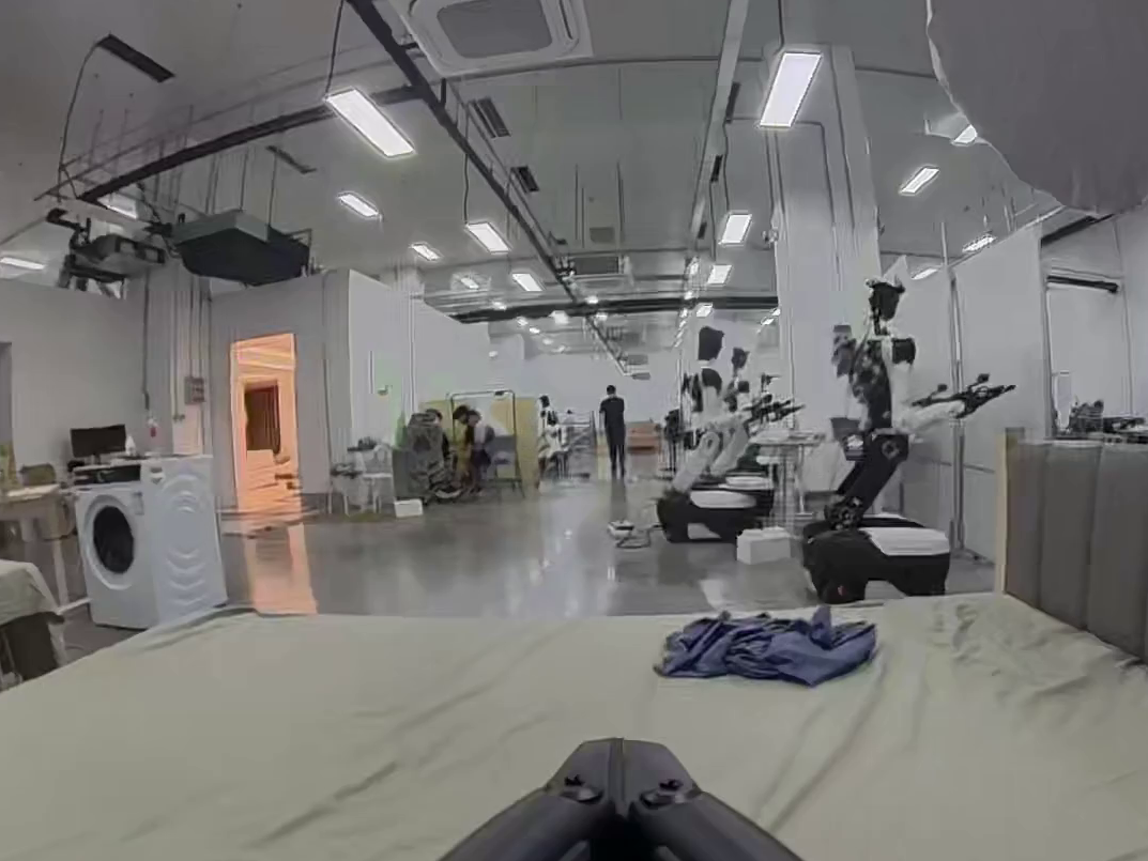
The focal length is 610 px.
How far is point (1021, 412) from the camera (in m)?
2.585
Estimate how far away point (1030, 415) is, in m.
2.488
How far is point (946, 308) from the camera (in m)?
3.309
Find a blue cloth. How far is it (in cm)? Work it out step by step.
Position in the image: (763, 647)
Edge pixels: (664, 647), (875, 647)
Apparent size = 875 - 664 = 211 px
Real size ≈ 34.8 cm
Depth = focal length * real size / apparent size = 610 * 34.8 / 211 = 100.6 cm
